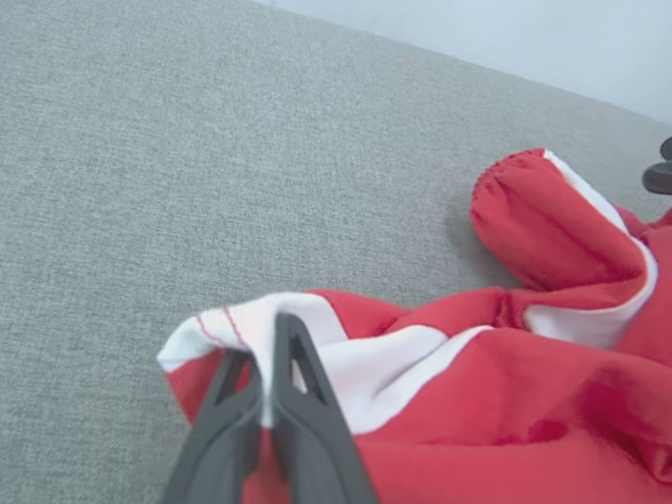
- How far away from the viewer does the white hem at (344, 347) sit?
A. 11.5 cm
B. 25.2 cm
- A. 11.5 cm
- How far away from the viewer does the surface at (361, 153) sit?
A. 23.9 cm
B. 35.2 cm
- A. 23.9 cm
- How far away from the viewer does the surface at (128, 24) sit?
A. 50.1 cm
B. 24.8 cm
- B. 24.8 cm
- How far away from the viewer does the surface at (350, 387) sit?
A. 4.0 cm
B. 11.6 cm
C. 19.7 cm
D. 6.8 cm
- B. 11.6 cm
